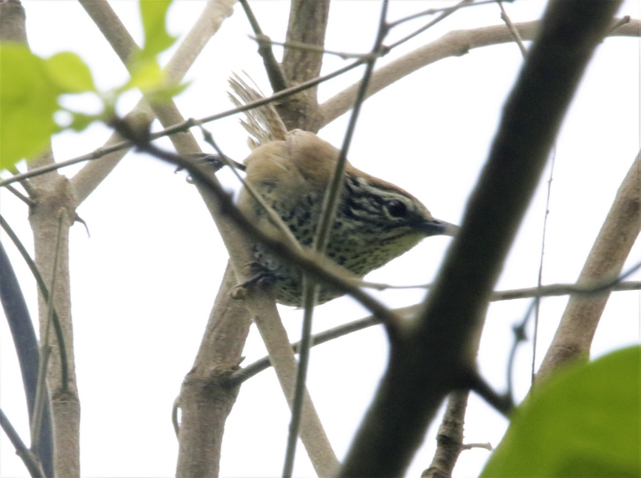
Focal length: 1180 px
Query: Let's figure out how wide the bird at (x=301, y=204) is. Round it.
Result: 6 cm.
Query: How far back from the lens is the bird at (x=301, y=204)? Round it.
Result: 48 cm.
